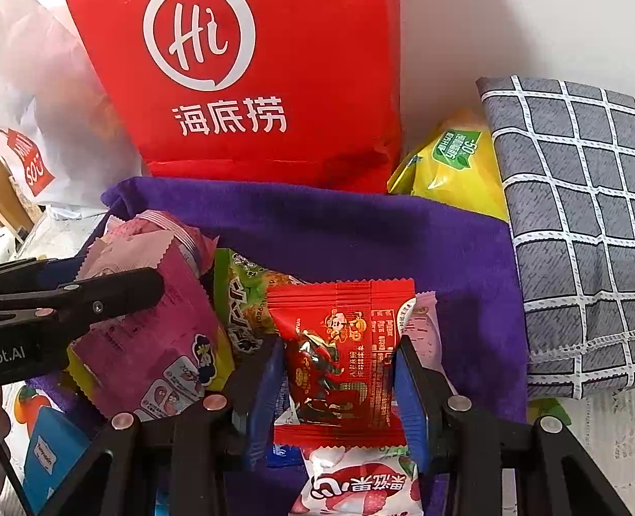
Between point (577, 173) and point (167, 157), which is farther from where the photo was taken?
point (167, 157)

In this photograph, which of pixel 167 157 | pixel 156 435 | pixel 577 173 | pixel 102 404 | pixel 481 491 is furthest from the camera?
pixel 167 157

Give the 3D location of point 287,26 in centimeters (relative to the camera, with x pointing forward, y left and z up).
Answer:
(13.4, 1.8, 12.3)

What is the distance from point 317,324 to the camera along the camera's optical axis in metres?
0.110

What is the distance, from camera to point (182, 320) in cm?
14.8

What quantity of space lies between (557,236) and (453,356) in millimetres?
93

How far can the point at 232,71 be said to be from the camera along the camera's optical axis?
164mm

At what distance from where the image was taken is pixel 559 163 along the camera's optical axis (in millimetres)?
162

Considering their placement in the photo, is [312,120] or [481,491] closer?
[481,491]

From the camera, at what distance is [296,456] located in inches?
5.38

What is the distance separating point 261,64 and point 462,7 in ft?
0.583

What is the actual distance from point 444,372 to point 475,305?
0.136 ft

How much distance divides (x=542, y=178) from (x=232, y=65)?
0.668 ft

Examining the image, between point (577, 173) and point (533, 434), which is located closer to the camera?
point (533, 434)

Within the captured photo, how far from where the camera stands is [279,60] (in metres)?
0.153

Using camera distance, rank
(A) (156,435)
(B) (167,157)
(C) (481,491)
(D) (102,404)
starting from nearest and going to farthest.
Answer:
1. (C) (481,491)
2. (A) (156,435)
3. (D) (102,404)
4. (B) (167,157)

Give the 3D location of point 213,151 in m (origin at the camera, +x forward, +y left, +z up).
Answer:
(0.227, 0.081, 0.083)

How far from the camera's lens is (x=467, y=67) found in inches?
8.61

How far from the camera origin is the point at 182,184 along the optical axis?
0.250 metres

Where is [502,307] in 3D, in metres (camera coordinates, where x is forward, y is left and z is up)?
(0.148, -0.099, -0.026)

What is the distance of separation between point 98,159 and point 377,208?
272mm

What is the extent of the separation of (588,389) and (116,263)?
0.848 ft

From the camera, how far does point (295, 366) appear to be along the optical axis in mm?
110
